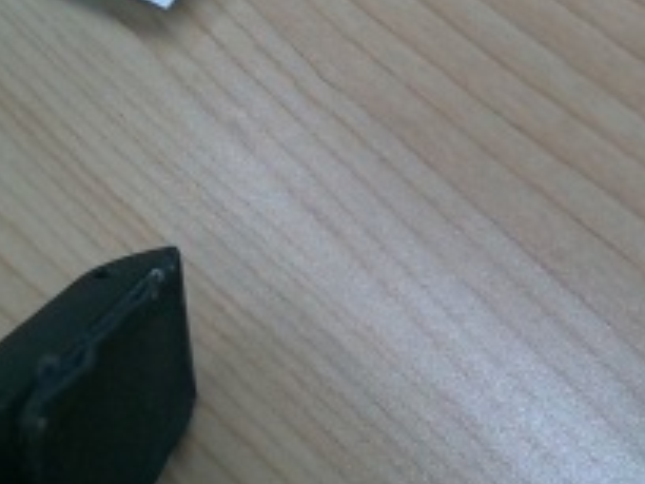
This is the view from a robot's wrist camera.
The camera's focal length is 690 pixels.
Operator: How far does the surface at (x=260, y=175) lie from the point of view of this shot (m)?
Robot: 0.121 metres.
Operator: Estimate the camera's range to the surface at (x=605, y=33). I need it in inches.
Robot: 4.9 inches.
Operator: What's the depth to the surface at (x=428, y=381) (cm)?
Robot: 10.0 centimetres.
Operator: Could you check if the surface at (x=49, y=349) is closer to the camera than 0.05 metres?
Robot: No.
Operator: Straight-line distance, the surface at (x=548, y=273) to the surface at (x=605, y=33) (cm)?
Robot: 5.3 centimetres.
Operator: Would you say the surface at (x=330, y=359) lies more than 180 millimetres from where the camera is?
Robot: No.
